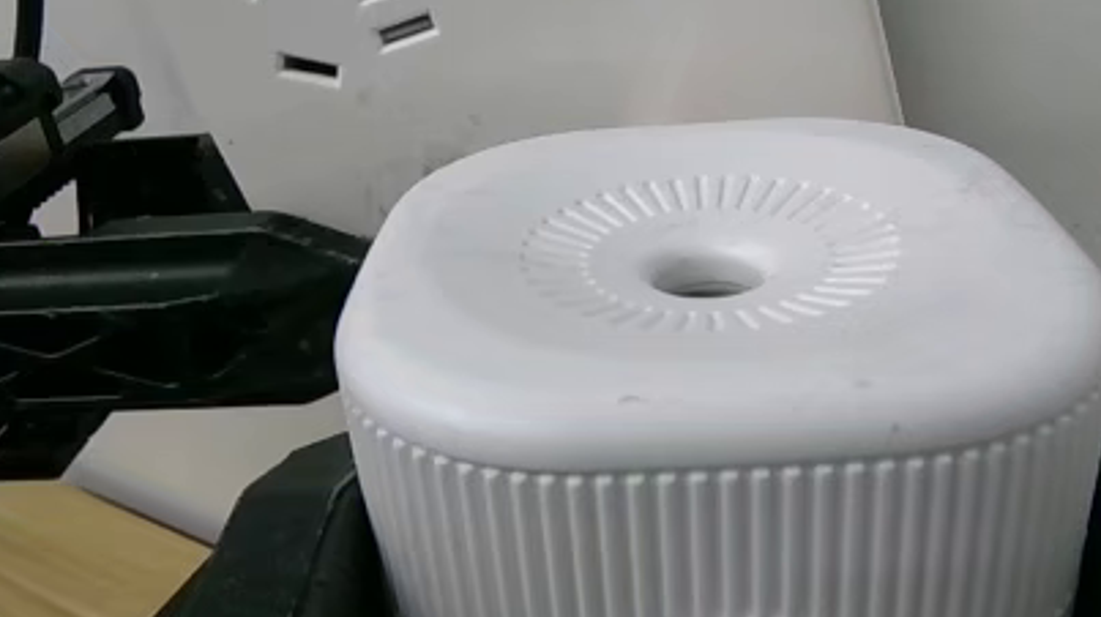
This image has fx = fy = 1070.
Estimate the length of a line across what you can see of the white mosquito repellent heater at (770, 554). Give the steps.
True size ≈ 4.9 cm
Edge pixels: (381, 554), (1083, 554)
Size in pixels = 1083 − 381 = 702 px
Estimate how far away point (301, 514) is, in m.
0.078
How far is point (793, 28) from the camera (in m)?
0.131
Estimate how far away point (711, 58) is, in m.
0.131
